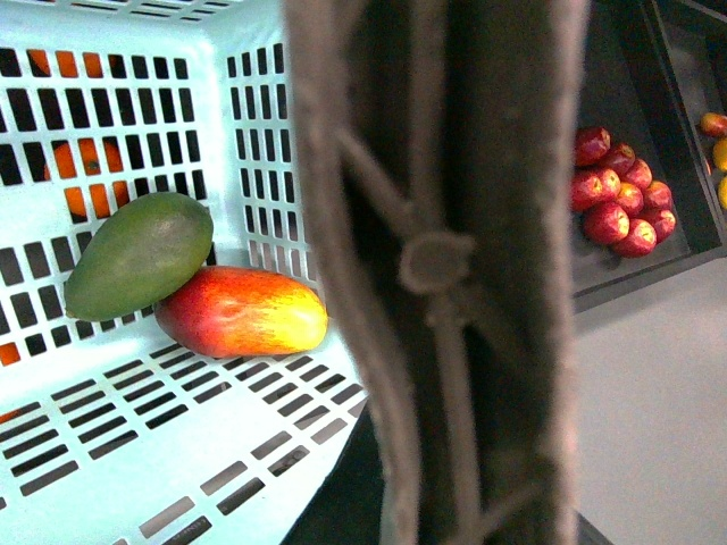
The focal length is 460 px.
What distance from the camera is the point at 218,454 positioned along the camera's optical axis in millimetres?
237

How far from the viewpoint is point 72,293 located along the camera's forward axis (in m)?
0.26

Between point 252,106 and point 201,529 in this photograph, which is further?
point 252,106

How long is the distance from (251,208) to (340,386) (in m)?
0.14

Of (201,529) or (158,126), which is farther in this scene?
(158,126)

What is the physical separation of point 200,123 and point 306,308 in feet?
0.49

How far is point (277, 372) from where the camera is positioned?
0.934 feet

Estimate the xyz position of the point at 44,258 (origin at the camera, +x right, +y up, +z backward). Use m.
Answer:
(-0.188, 0.012, -0.266)

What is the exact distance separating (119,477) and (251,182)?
19.5 centimetres

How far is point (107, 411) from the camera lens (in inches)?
10.23

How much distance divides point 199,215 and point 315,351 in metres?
0.11

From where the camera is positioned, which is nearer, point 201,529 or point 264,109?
point 201,529

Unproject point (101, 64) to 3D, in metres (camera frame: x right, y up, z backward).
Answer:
(-0.156, 0.128, -0.268)

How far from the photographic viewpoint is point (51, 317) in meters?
0.28

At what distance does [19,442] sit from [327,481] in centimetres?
25.1

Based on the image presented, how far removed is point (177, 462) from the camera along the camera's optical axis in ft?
0.76

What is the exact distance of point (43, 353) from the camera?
27.5 centimetres

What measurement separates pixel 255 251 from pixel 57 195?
12.5cm

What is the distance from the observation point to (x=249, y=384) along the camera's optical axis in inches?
10.90

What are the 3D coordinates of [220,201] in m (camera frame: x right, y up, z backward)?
(-0.103, 0.056, -0.328)

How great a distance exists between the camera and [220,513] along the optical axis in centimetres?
20.9
